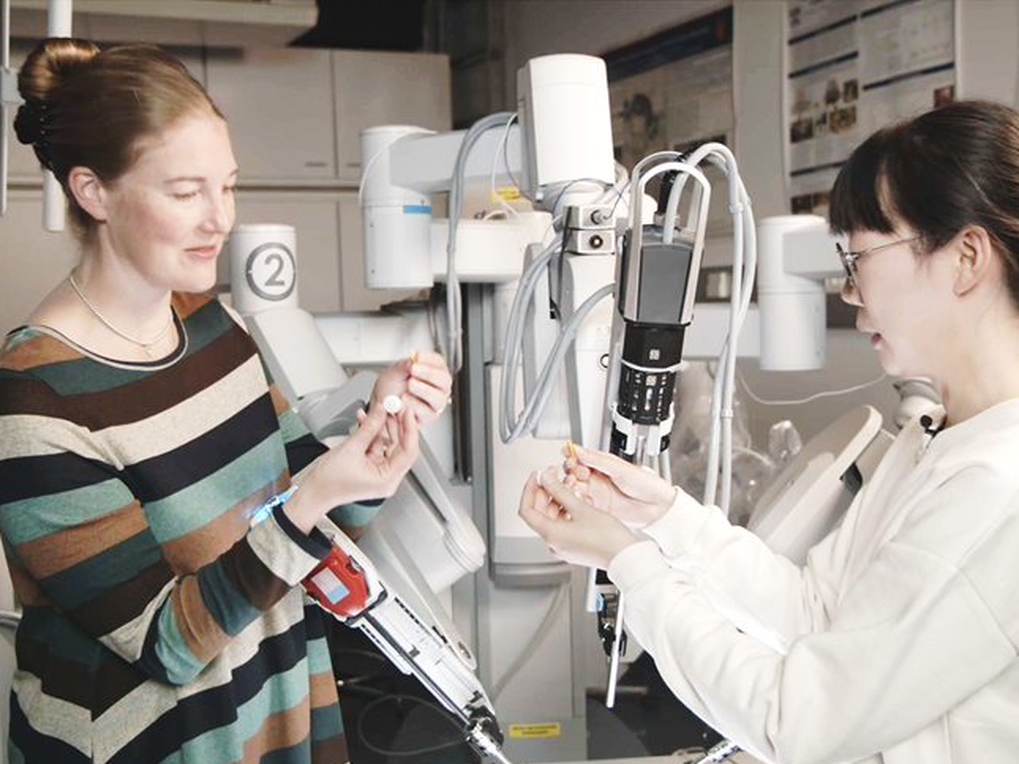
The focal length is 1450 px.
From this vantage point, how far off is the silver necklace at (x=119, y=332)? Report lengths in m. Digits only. 1.372
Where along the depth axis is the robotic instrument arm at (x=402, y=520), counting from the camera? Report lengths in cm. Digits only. 160.4
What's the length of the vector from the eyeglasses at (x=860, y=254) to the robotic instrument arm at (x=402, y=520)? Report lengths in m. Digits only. 0.606
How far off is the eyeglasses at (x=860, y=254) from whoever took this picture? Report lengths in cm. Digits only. 124.3
